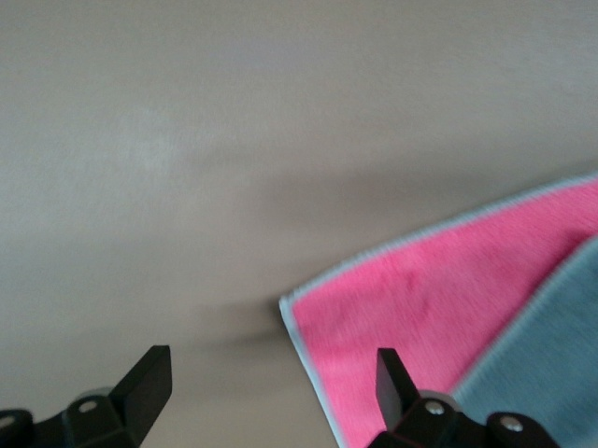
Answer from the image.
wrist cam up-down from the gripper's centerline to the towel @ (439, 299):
up by 1.5 centimetres
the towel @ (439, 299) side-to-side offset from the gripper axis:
right by 8.7 centimetres
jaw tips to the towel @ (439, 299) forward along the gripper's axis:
3.6 centimetres
